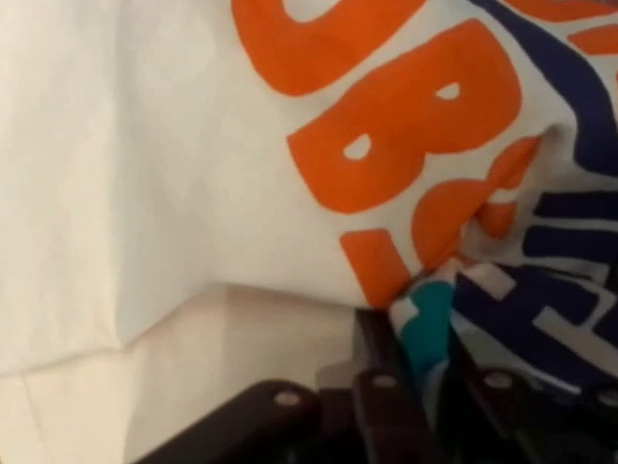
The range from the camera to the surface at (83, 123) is 0.246 m.
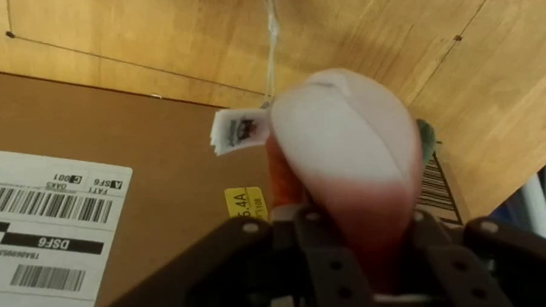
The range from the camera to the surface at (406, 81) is 0.340 m.
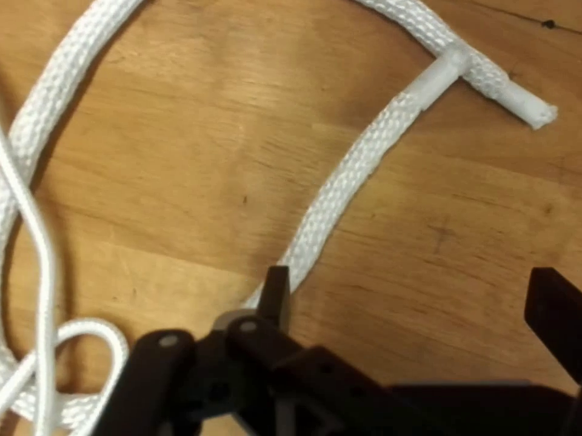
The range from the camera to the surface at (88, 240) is 0.206 m.
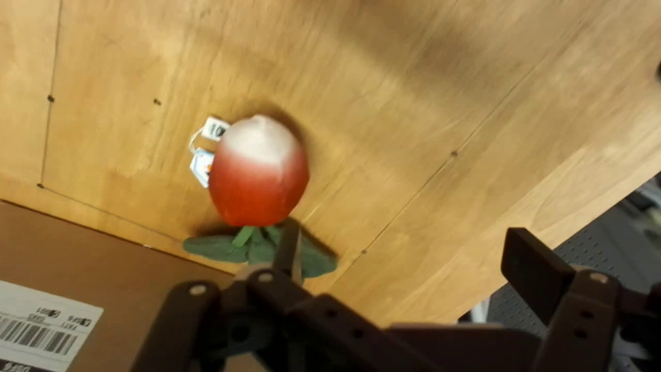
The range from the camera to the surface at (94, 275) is 0.352 m.
